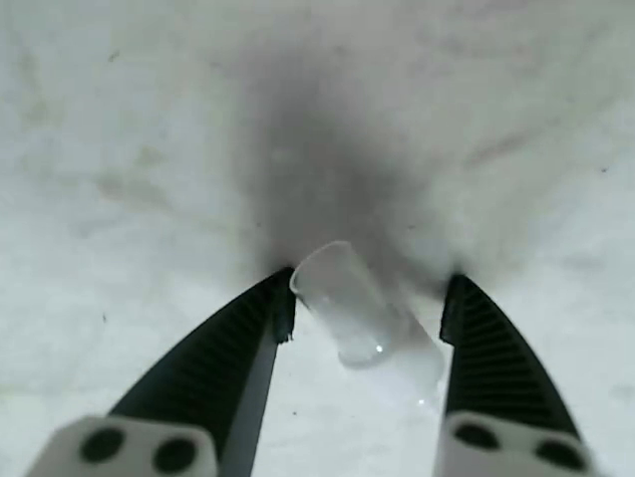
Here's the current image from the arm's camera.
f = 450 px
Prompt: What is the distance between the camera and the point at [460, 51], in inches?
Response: Approximately 4.5 inches.

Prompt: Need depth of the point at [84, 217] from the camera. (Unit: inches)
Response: Approximately 5.4 inches.

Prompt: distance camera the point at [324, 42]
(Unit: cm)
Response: Approximately 11.4 centimeters.

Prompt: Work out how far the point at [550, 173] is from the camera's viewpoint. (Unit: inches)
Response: Approximately 5.1 inches.

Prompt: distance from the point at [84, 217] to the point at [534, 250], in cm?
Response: Approximately 13.9 centimeters.

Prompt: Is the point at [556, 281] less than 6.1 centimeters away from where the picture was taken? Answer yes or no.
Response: No.

